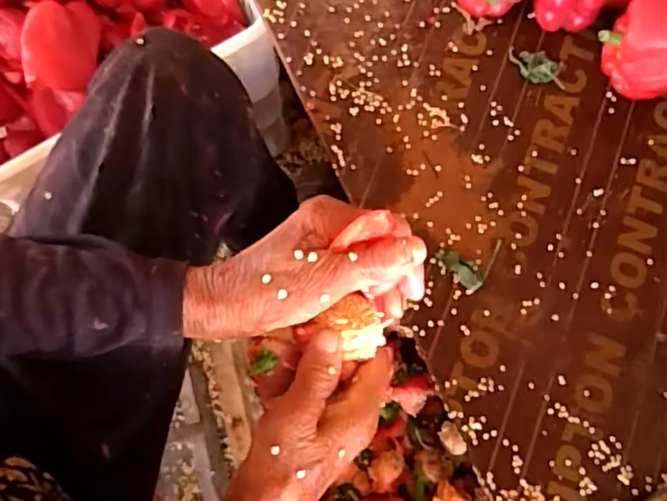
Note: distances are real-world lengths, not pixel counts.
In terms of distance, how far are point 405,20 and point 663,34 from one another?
211 millimetres

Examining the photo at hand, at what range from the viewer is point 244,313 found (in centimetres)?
27.8

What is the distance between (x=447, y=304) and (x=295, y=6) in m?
0.30

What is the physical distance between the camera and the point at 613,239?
1.527ft

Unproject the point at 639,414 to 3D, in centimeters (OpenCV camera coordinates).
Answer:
(23.6, 12.7, 42.2)

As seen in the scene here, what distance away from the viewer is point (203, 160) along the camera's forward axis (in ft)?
1.35

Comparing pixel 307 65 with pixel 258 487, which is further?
pixel 307 65

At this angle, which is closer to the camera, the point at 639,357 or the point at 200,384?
the point at 639,357

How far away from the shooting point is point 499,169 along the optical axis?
1.590 ft

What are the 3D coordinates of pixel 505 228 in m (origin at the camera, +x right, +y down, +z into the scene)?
(0.144, -0.018, 0.471)

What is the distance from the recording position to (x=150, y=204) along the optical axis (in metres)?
0.39

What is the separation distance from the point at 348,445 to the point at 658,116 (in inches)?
15.98

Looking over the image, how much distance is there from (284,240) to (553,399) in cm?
27.2

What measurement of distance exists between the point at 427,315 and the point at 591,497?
0.595 feet

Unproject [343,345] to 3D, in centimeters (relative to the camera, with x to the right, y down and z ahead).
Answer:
(0.6, 5.2, 31.1)

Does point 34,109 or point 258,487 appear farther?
point 34,109

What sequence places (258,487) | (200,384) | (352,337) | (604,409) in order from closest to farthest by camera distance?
(258,487) < (352,337) < (604,409) < (200,384)

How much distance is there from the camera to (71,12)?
0.56 m

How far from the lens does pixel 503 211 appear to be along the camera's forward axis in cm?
47.3

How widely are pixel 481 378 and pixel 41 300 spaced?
1.016 feet

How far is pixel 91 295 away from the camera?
0.28 metres

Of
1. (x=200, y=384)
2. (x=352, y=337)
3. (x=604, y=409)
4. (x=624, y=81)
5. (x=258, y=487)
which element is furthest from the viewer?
(x=200, y=384)

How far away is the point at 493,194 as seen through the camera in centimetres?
47.8
